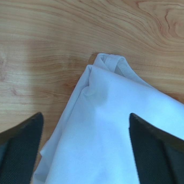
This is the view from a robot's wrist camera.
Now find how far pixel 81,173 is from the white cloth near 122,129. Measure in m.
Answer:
Roughly 0.068 metres
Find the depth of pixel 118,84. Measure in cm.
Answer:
Roughly 18.6 centimetres
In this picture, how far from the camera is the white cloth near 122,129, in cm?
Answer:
Roughly 20.5 centimetres
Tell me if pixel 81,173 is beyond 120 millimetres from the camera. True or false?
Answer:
True
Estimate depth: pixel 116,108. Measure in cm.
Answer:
Roughly 19.4 centimetres
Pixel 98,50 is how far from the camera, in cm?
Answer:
Roughly 20.7 centimetres
